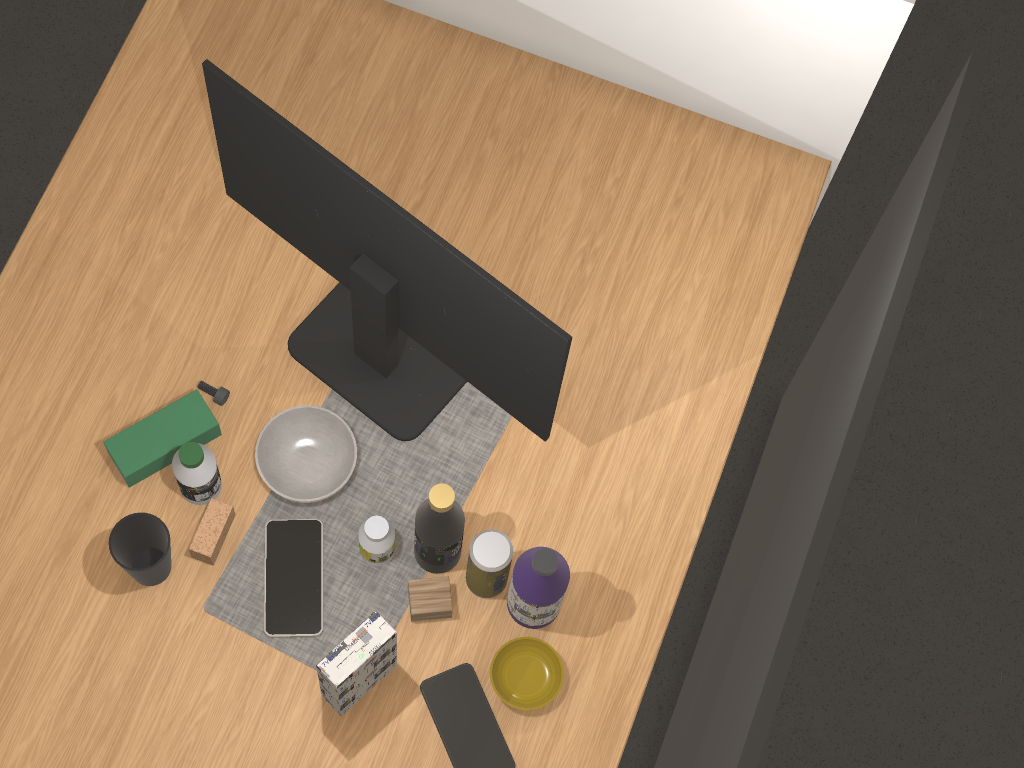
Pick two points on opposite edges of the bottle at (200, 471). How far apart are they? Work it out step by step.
Real span: about 5.2 cm
Endpoints: (176, 480), (217, 466)
Span in the image = sqrt((217 - 176)^2 + (480 - 466)^2) = 43 px
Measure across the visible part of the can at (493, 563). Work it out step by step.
Real span: about 5.0 cm
Endpoints: (468, 560), (510, 566)
Span in the image = sqrt((510 - 468)^2 + (566 - 560)^2) = 42 px
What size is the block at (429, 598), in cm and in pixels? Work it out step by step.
Real span: about 5.2 cm
Endpoints: (409, 601), (450, 596)
Span in the image = sqrt((450 - 409)^2 + (601 - 596)^2) = 41 px
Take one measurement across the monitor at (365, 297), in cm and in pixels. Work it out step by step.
Real span: about 52.5 cm
Endpoints: (226, 192), (548, 437)
Span in the image = sqrt((548 - 226)^2 + (437 - 192)^2) = 405 px
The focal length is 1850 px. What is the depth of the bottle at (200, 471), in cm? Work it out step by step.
Distance from the camera = focal length * real span / span in the image = 1850 * 5.2 / 43 = 223.7 cm
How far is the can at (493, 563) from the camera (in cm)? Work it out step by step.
Distance from the camera = focal length * real span / span in the image = 1850 * 5.0 / 42 = 220.2 cm
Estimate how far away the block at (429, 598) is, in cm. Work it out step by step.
Distance from the camera = focal length * real span / span in the image = 1850 * 5.2 / 41 = 234.6 cm
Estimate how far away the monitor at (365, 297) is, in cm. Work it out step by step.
Distance from the camera = focal length * real span / span in the image = 1850 * 52.5 / 405 = 239.8 cm
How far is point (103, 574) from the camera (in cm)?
232.5
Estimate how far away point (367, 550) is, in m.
2.292
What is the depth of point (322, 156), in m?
2.048
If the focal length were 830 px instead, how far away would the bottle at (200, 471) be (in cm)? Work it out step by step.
Distance from the camera = focal length * real span / span in the image = 830 * 5.2 / 43 = 100.4 cm
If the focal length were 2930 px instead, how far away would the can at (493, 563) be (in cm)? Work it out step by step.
Distance from the camera = focal length * real span / span in the image = 2930 * 5.0 / 42 = 348.8 cm
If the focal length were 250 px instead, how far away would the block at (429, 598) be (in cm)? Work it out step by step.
Distance from the camera = focal length * real span / span in the image = 250 * 5.2 / 41 = 31.7 cm
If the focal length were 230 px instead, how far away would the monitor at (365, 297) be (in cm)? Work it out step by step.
Distance from the camera = focal length * real span / span in the image = 230 * 52.5 / 405 = 29.8 cm
